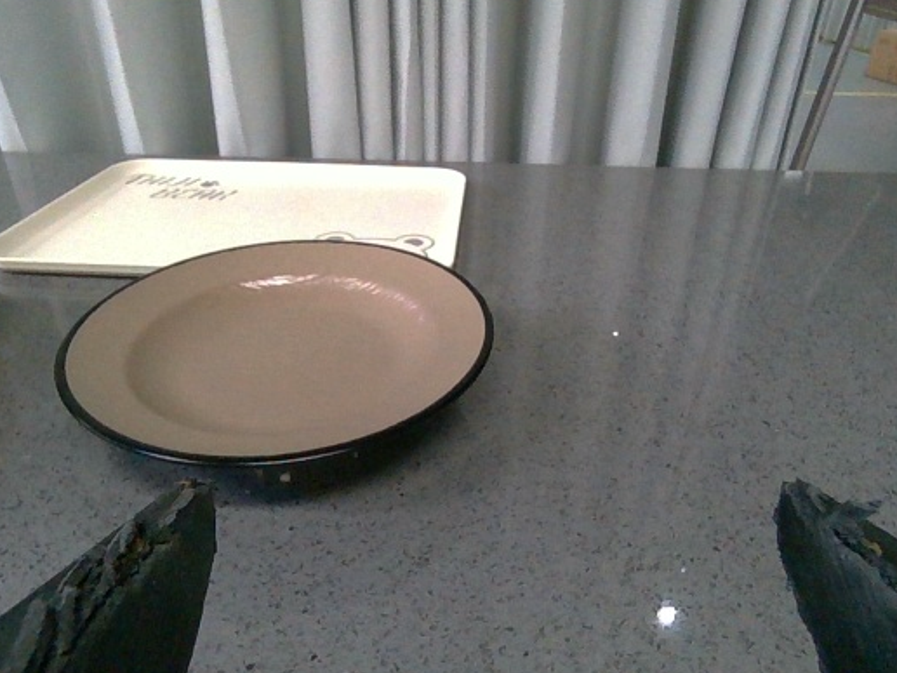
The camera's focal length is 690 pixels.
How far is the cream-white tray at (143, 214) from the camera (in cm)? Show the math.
Actual size ≈ 38.4 cm
Opposite edges: (28, 216), (459, 216)
Apparent size = 459 − 28 = 431 px
Depth = focal length × actual size / apparent size = 690 × 38.4 / 431 = 61.5 cm
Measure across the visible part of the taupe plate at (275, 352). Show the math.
Actual size ≈ 21.5 cm
Opposite edges: (58, 381), (491, 325)
Apparent size = √((491 − 58)² + (381 − 325)²) = 437 px
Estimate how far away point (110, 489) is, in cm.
33.4
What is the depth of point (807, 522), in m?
0.092
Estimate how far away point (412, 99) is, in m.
0.766
